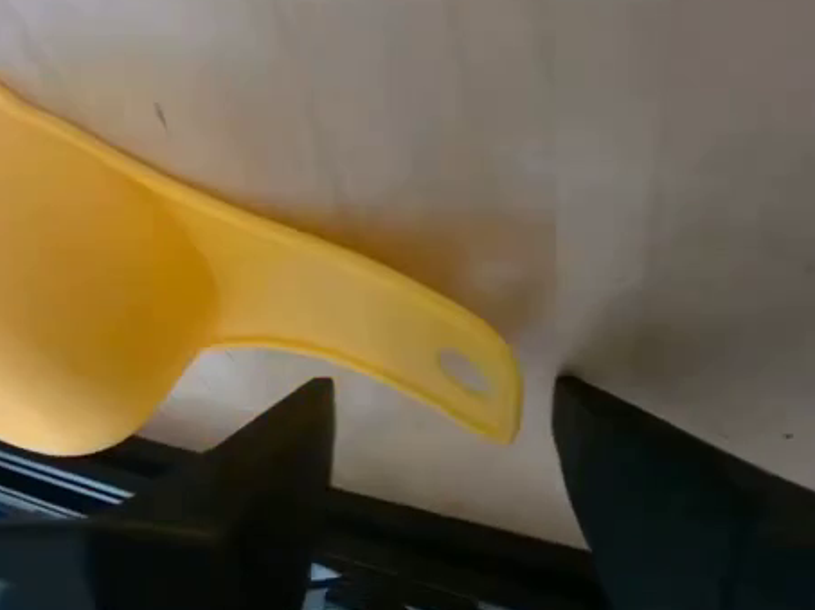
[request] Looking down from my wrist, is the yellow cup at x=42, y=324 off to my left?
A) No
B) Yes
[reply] B)
